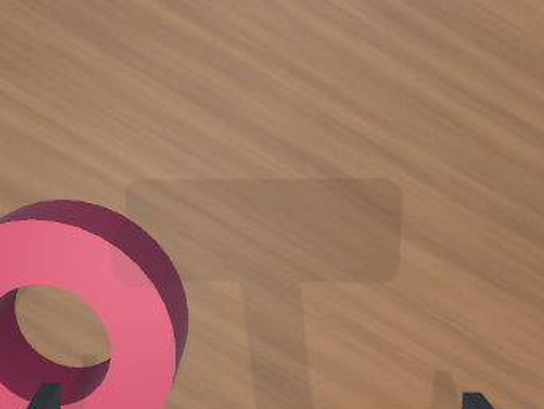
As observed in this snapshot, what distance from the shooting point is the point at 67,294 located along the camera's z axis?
0.165m

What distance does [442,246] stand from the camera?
0.519ft

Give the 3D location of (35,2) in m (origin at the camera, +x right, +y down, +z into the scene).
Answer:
(-0.056, -0.048, 0.146)

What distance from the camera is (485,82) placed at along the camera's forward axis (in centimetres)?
14.8

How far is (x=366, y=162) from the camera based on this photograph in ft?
0.503

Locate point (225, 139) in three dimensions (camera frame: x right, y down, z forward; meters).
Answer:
(-0.011, -0.016, 0.153)

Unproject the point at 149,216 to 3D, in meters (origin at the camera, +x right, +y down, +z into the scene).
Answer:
(-0.031, 0.003, 0.158)

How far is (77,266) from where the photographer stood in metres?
0.142

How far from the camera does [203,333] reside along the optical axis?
16.6 centimetres

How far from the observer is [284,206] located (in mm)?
157

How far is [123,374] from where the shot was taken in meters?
0.149

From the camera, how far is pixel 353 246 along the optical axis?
0.521ft
